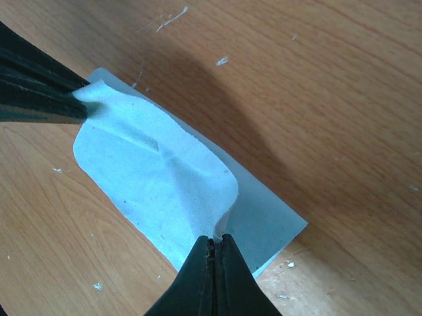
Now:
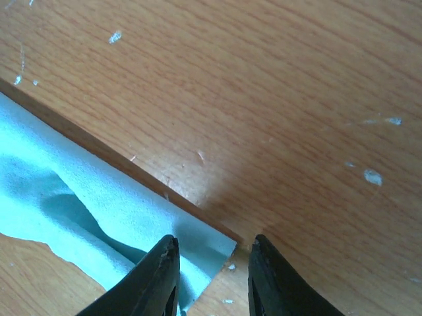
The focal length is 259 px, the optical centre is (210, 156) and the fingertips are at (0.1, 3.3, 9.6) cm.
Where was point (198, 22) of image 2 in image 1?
[294, 58]
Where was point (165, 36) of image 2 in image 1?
[264, 65]
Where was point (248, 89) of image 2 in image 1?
[330, 115]
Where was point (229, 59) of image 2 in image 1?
[317, 89]
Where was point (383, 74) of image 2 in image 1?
out of view
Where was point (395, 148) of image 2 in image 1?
out of view
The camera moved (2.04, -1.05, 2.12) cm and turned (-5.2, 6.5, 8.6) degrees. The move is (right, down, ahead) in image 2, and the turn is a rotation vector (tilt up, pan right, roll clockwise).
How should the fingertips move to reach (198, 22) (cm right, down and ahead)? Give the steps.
Match in image 1: (294, 58)
Lens distortion: small
With the camera's turn undone = (294, 58) rotated by (5.2, -6.5, -8.6) degrees = (248, 24)
Shift in x = 248 - 198 = 50 px
Pixels from centre = 248 - 210 = 38 px
Depth = (focal length * move right - pixels from centre * move ahead) / shift = (259 * 2.04 - 38 * 2.12) / 50 = (528.36 - 80.56) / 50 = 447.8 / 50 = 9.0 cm
Right of the camera = (x - centre x) * depth / focal length = (198 - 210) * 9.0 / 259 = -0.4 cm
Down from the camera = (y - centre y) * depth / focal length = (22 - 156) * 9.0 / 259 = -4.7 cm
From the fingertips = (right, down, depth) - fingertips = (-0.4, -4.7, 9.0) - (0.1, 3.3, 9.6) = (-0.5, -8.0, -0.6) cm
Between the fingers? no
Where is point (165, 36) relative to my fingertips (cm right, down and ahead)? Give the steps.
Match in image 1: (264, 65)
Lens distortion: small
With the camera's turn undone = (264, 65) rotated by (5.2, -6.5, -8.6) degrees = (219, 34)
Shift in x = 219 - 165 = 54 px
Pixels from centre = 219 - 210 = 9 px
Depth = (focal length * move right - pixels from centre * move ahead) / shift = (259 * 2.04 - 9 * 2.12) / 54 = (528.36 - 19.08) / 54 = 509.28 / 54 = 9.4 cm
Right of the camera = (x - centre x) * depth / focal length = (165 - 210) * 9.4 / 259 = -1.6 cm
Down from the camera = (y - centre y) * depth / focal length = (36 - 156) * 9.4 / 259 = -4.4 cm
From the fingertips = (right, down, depth) - fingertips = (-1.6, -4.4, 9.4) - (0.1, 3.3, 9.6) = (-1.7, -7.7, -0.2) cm
Between the fingers? no
